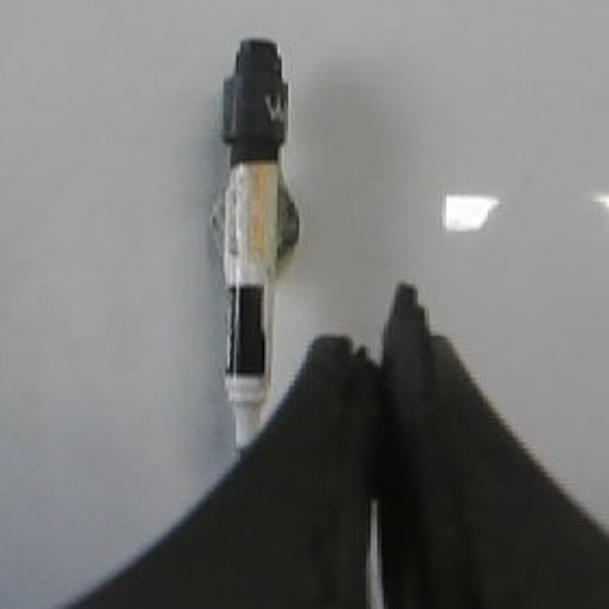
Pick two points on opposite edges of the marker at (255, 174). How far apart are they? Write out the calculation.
Physical span ≈ 11.9 cm
Edge pixels: (250, 39), (264, 401)
Apparent span = sqrt((264 - 250)^2 + (401 - 39)^2) = 362 px
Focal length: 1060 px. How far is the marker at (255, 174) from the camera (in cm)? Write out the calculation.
Distance = focal length * physical span / apparent span = 1060 * 11.9 / 362 = 34.8 cm
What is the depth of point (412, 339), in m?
0.114
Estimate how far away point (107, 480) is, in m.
0.358
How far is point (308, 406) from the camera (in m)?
0.106
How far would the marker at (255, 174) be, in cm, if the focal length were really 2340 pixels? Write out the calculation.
Distance = focal length * physical span / apparent span = 2340 * 11.9 / 362 = 76.9 cm
